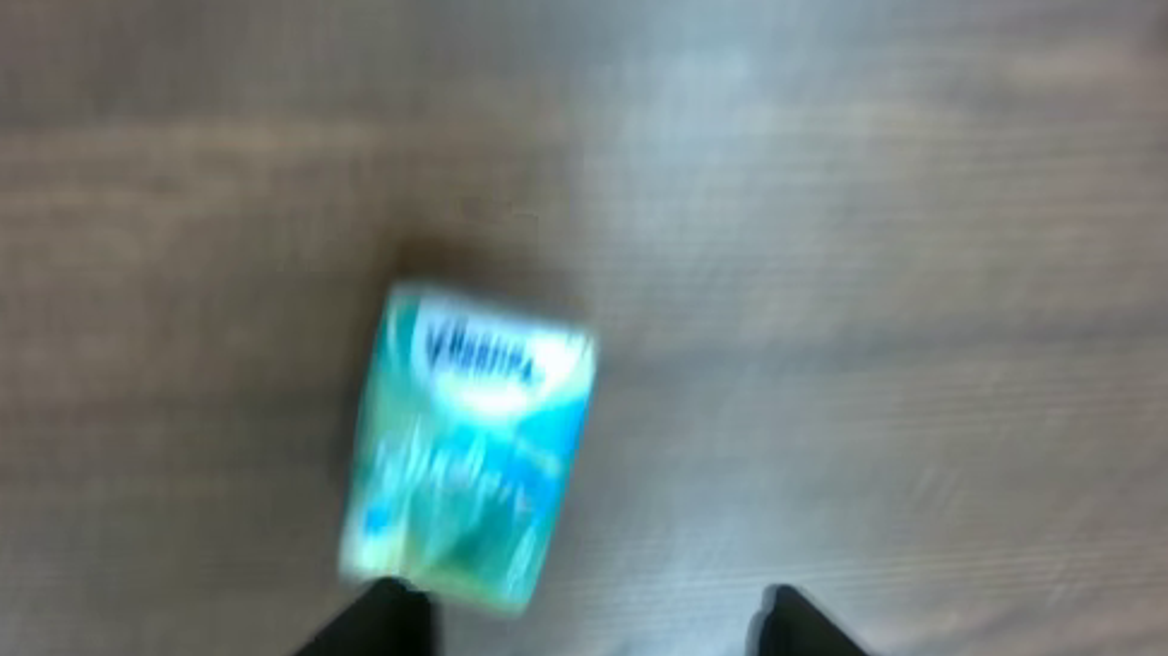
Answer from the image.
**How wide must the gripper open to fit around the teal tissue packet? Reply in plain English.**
The true width of the teal tissue packet is 53 millimeters.

